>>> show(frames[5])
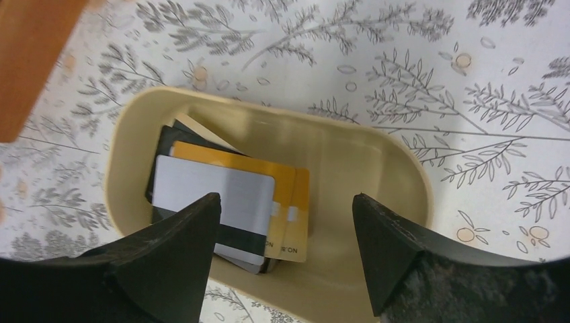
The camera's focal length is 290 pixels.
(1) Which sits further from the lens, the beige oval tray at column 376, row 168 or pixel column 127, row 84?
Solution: pixel column 127, row 84
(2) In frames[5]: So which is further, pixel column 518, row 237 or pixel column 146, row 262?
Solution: pixel column 518, row 237
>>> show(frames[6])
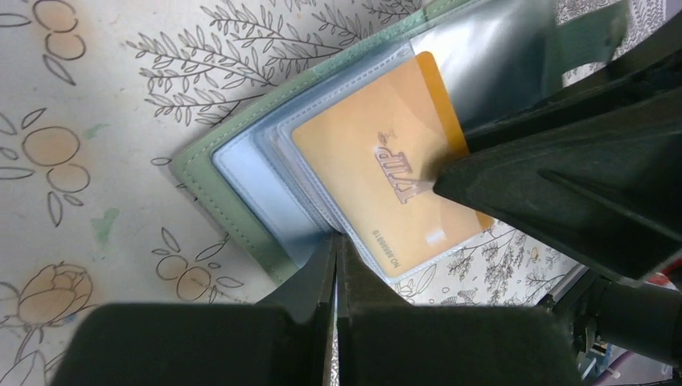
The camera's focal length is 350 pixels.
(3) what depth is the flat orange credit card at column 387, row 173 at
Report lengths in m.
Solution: about 0.130 m
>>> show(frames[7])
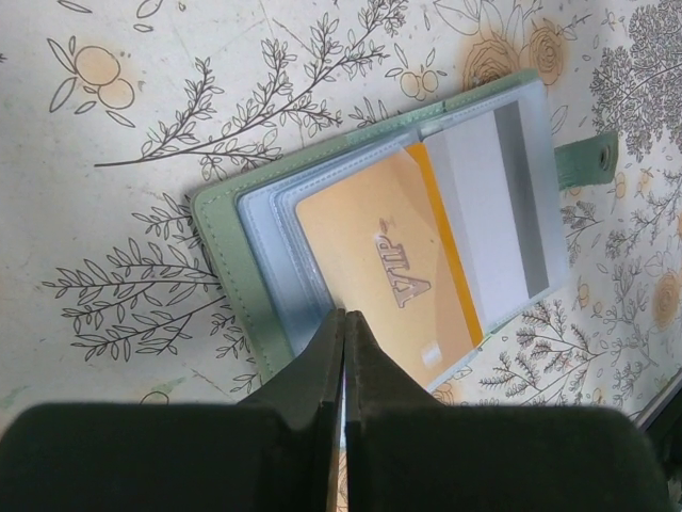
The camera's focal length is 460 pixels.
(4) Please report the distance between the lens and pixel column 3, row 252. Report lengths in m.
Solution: about 0.112 m
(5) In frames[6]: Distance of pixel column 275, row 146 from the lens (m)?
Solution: about 0.122 m
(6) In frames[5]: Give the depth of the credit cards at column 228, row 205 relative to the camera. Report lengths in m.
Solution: about 0.178 m
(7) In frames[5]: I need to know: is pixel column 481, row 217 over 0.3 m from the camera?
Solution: no
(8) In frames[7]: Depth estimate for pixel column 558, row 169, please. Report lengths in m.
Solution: about 0.209 m
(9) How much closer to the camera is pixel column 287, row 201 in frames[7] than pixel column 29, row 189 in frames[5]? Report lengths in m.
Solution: 0.135 m
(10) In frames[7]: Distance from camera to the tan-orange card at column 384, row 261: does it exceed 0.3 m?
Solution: no
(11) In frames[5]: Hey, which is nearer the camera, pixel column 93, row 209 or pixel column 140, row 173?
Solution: pixel column 140, row 173
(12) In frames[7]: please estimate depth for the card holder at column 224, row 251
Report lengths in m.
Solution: about 0.135 m
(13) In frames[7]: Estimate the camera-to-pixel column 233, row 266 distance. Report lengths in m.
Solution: about 0.137 m
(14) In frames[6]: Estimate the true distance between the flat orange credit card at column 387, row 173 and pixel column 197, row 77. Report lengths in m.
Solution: about 0.075 m
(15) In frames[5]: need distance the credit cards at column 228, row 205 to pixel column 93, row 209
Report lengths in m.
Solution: about 0.150 m
